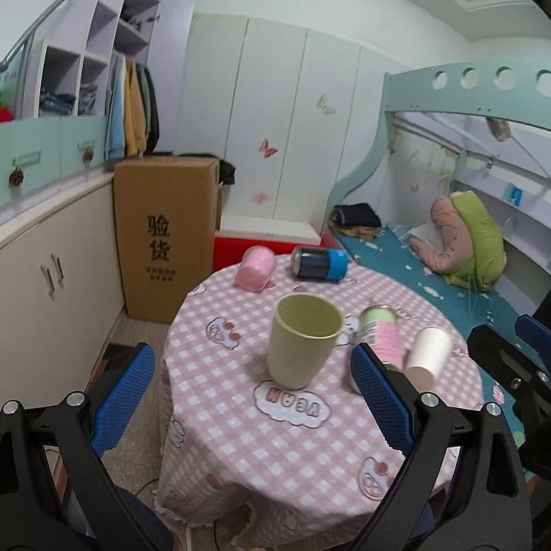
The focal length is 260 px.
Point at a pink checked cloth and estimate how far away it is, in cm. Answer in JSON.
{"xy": [252, 445], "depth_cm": 22.8}
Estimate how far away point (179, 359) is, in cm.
32.0
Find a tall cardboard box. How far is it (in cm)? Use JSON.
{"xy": [163, 237], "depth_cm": 109.7}
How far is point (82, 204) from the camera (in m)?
0.77
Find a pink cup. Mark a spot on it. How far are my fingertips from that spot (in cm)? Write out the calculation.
Where the fingertips would meet: pixel (252, 340), depth ≈ 13.1 cm
Pink cup: pixel (255, 268), depth ≈ 45.5 cm
Ahead = object depth − fingertip depth = 45.5 − 13.1 = 32.4 cm
Right of the fingertips ≈ 0.6 cm
Down from the fingertips ≈ -4.3 cm
Distance = √(ahead² + right² + down²) = √(32.4² + 0.6² + (-4.3)²) = 32.7 cm
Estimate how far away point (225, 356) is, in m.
0.34
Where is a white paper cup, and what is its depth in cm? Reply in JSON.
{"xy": [426, 354], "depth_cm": 29.2}
